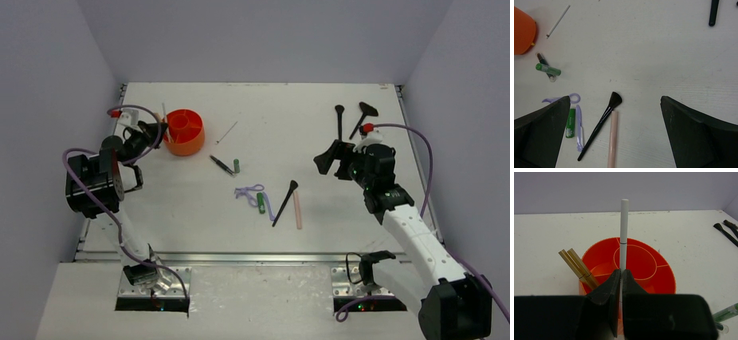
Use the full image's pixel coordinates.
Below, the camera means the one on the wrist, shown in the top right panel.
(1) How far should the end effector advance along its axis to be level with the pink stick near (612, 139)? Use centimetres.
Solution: 2.8 cm
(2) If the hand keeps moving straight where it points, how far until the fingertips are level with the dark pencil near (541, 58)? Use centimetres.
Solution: 26.8 cm
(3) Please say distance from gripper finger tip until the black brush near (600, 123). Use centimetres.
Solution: 19.7 cm
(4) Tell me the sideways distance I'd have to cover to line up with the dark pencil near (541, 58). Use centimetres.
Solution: 22.4 cm left
